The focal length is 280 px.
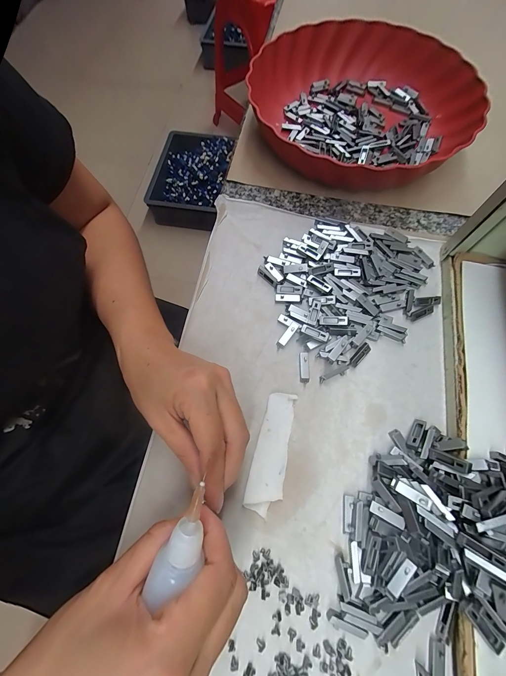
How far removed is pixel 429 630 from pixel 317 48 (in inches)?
23.20

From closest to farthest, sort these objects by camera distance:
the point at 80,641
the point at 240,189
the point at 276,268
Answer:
the point at 80,641
the point at 276,268
the point at 240,189

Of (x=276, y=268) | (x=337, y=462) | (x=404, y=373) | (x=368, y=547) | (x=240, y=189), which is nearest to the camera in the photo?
(x=368, y=547)

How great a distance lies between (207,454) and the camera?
165 mm

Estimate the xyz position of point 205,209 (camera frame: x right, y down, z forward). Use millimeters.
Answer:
(-193, -523, 1132)

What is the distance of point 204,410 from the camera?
0.545ft

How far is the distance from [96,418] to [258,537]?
18.9cm

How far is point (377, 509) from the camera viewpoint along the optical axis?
0.623ft

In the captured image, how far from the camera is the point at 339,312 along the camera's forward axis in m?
0.252

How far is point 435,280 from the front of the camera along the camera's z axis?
0.268m

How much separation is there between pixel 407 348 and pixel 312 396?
0.315 ft

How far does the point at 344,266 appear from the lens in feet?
0.873

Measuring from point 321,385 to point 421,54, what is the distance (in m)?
0.449

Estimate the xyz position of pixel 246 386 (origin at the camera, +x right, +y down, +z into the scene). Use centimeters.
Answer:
(-0.5, 4.1, 23.4)

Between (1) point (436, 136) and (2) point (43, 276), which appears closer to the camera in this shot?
(2) point (43, 276)

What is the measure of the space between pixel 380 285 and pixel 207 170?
1.088 metres

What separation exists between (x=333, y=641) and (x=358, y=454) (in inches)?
4.48

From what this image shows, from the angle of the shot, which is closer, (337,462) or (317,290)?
(337,462)

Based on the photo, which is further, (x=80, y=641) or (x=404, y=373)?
(x=404, y=373)

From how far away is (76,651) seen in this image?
0.361 ft

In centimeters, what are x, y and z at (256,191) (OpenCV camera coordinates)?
(0.4, -16.3, 31.0)

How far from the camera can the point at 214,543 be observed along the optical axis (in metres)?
0.144

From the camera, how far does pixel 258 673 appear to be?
0.560 feet
